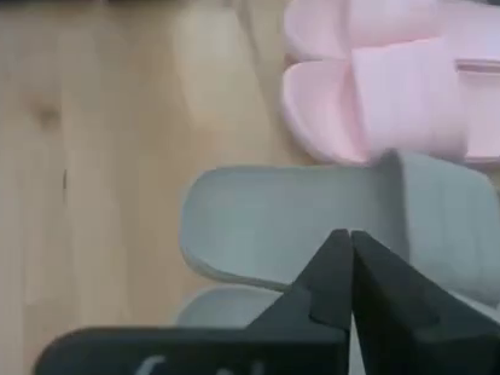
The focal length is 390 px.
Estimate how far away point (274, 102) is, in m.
0.50
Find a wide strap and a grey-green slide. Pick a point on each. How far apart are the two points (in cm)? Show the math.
Wide strap: pixel (411, 107), depth ~ 26.7 cm
Grey-green slide: pixel (262, 212), depth ~ 24.8 cm
Gap across the image ~ 12.2 cm
Depth gap = 26.7 - 24.8 = 1.9 cm
Distance = sqrt(gap across the image**2 + depth gap**2) = sqrt(12.2**2 + 1.9**2) = 12.3 cm
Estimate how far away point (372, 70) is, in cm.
27.5
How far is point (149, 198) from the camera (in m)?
0.42
